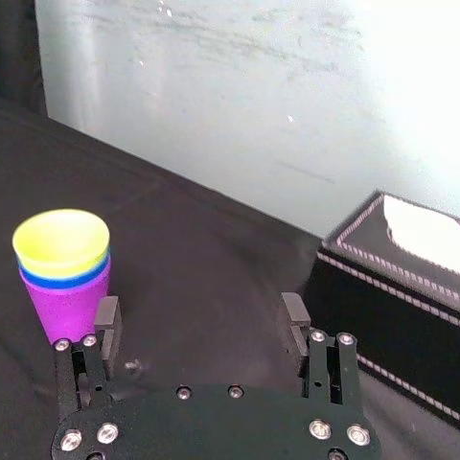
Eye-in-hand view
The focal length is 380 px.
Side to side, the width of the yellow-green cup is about 0.061 m.
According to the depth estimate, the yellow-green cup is 0.271 m from the camera.
